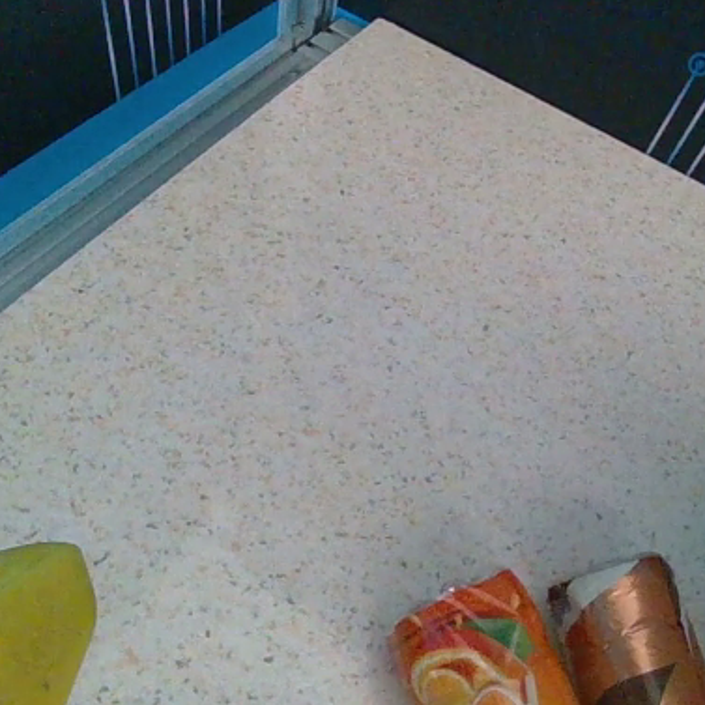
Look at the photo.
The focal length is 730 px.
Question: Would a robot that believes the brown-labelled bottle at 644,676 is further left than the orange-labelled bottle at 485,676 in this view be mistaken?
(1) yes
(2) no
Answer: (1)

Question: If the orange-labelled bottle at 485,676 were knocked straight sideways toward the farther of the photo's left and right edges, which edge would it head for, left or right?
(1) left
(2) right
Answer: (1)

